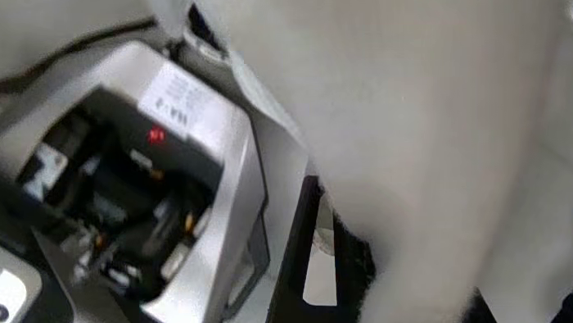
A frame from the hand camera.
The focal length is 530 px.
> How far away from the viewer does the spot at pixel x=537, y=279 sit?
Looks like 118.1cm.
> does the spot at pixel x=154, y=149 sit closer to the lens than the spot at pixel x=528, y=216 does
yes
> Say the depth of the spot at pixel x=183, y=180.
Depth: 91.5cm.
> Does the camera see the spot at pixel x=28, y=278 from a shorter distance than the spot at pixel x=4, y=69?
yes
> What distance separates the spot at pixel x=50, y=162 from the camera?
Approximately 93.5cm.
